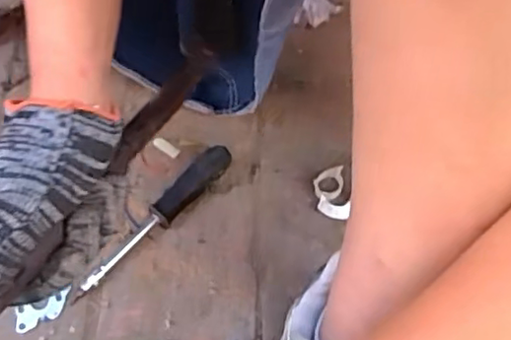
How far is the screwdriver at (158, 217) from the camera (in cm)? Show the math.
Edges: (227, 148), (77, 299)
Actual span across the line of sight ≈ 16.8 cm
Span in pixels = √((227 − 77)² + (299 − 148)²) = 213 px
Focal length ≈ 630 px
Distance from the camera = focal length × actual span ÷ span in pixels = 630 × 16.8 ÷ 213 = 49.7 cm
